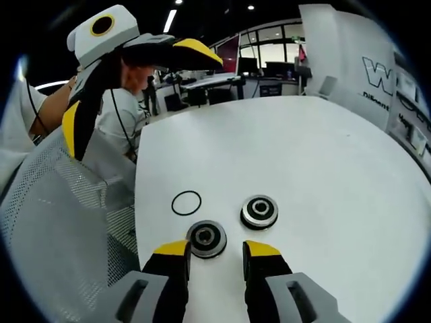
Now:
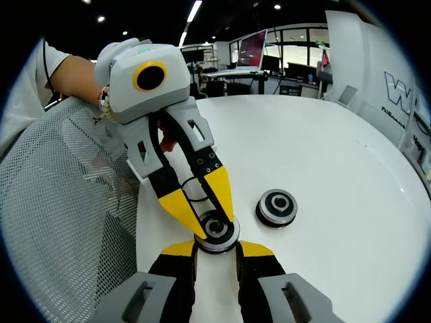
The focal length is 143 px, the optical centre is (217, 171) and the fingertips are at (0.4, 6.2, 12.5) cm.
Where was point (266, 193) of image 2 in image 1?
[247, 200]
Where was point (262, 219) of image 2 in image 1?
[246, 223]
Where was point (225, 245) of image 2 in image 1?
[215, 250]
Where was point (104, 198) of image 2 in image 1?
[104, 221]
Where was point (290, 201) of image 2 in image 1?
[270, 205]
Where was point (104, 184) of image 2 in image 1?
[102, 207]
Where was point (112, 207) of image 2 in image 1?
[112, 228]
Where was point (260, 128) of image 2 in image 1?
[240, 135]
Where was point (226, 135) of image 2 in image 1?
[208, 148]
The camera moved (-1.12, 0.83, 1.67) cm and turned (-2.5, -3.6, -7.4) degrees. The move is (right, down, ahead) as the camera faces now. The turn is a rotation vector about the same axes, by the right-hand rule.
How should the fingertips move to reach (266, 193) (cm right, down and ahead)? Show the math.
Match in image 1: (247, 200)
Lens distortion: too large to triangulate
Estimated depth: about 14.4 cm
Right of the camera: about 5.2 cm
Down from the camera: about 2.3 cm
From the fingertips = (right, down, depth) - fingertips = (5.2, 2.3, 14.4) - (0.4, 6.2, 12.5) = (4.8, -3.9, 1.9) cm
Between the fingers? no
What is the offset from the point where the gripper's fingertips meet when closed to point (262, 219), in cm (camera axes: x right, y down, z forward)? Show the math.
Match in image 1: (246, 223)
Lens distortion: too large to triangulate
Estimated depth: about 13.1 cm
Right of the camera: about 4.5 cm
Down from the camera: about 4.7 cm
From the fingertips = (right, down, depth) - fingertips = (4.5, 4.7, 13.1) - (0.4, 6.2, 12.5) = (4.1, -1.5, 0.6) cm
Between the fingers? maybe
